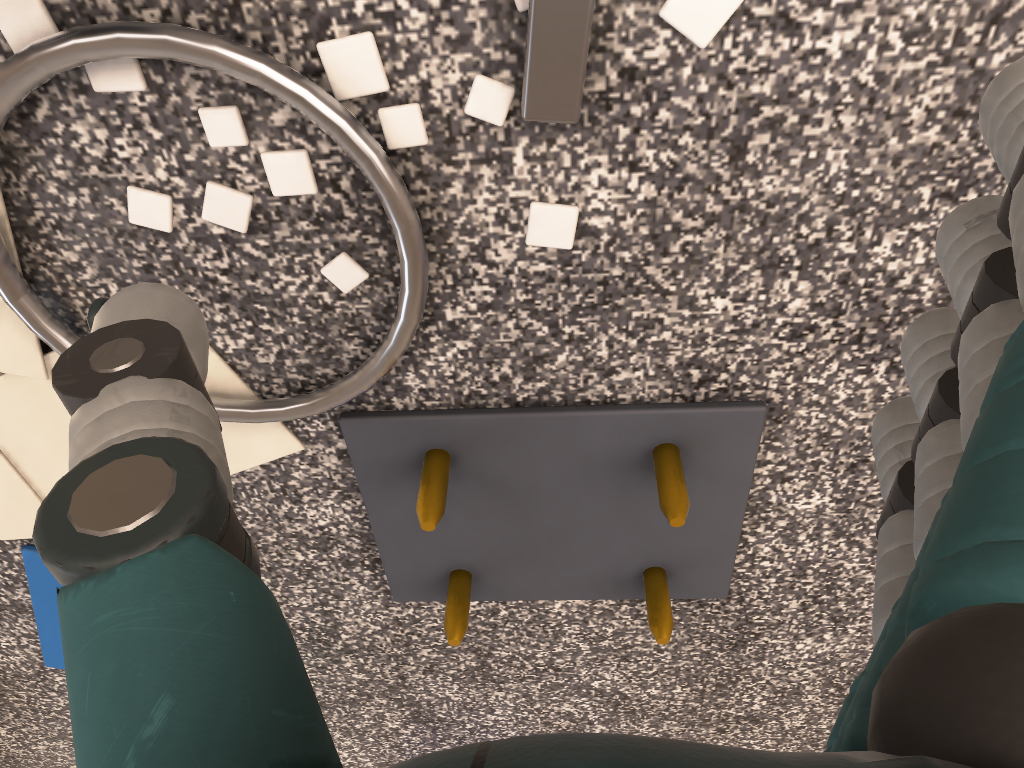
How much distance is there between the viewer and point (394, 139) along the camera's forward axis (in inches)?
9.62

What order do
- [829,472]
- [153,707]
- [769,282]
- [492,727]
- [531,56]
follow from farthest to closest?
[492,727] > [829,472] > [769,282] > [531,56] > [153,707]

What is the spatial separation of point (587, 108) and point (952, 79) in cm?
10.9

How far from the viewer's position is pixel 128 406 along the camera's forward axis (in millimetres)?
113

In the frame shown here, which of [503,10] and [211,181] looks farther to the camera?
[211,181]

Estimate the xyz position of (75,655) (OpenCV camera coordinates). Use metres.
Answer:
(-0.049, 0.030, 0.085)

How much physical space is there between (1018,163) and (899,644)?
68mm

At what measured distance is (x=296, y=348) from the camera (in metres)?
0.307

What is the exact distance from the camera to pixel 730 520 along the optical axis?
360 mm

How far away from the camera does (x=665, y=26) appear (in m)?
0.222

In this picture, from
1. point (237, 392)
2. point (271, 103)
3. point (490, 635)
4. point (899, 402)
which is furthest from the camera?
point (490, 635)

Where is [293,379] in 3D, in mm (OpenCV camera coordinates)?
(-91, -2, 318)

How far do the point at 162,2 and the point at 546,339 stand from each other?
6.59 inches

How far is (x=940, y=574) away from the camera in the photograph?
5.2cm

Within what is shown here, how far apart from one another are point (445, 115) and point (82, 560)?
18.6 cm

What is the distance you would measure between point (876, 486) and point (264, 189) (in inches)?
11.44

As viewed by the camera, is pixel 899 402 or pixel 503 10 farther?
pixel 503 10

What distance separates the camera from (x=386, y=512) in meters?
0.365

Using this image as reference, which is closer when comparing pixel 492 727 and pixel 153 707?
pixel 153 707

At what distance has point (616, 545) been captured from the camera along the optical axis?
0.376 meters

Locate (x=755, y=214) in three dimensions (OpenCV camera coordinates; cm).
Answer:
(8.3, -5.8, 26.1)

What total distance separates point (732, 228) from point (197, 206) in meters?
0.186

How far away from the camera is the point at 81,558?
92 mm
